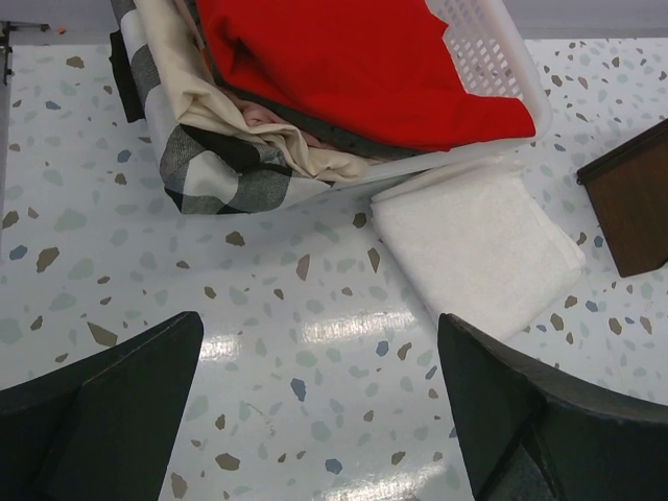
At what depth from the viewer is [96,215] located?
39.4 centimetres

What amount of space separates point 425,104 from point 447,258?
147mm

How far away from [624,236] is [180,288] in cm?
47.8

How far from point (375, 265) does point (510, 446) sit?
0.34m

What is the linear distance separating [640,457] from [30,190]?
488 millimetres

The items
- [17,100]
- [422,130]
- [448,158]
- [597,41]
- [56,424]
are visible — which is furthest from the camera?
[597,41]

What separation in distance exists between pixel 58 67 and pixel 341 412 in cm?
46.6

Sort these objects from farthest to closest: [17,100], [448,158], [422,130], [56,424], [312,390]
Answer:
[17,100] > [312,390] > [448,158] > [422,130] > [56,424]

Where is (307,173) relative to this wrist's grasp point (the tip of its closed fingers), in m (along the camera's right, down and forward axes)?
(-0.016, -0.081, 0.142)

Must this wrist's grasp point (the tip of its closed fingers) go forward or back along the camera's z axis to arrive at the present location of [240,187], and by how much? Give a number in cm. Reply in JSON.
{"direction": "forward", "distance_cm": 12.4}

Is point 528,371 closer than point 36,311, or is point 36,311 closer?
point 528,371

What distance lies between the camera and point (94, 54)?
0.44 metres

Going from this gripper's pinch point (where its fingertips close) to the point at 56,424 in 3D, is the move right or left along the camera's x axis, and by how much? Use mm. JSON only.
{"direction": "left", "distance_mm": 42}

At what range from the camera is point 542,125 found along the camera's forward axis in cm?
37.6

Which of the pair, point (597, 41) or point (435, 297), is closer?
point (435, 297)

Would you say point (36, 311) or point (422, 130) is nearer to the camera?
point (422, 130)

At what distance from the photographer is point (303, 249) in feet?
1.37

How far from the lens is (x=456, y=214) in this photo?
1.365 feet

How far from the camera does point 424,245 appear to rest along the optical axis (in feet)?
1.32

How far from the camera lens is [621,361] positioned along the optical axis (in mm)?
436

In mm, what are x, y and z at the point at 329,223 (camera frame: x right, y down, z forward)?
(-12, -31, 430)

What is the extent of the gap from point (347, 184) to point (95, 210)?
0.839ft

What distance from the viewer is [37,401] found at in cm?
7.0

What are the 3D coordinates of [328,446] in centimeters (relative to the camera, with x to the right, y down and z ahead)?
(-1.1, 17.3, 36.5)

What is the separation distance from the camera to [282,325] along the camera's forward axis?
0.39m

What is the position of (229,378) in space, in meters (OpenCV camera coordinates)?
(-0.102, 0.113, 0.369)

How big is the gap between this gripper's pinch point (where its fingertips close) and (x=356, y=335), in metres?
0.26
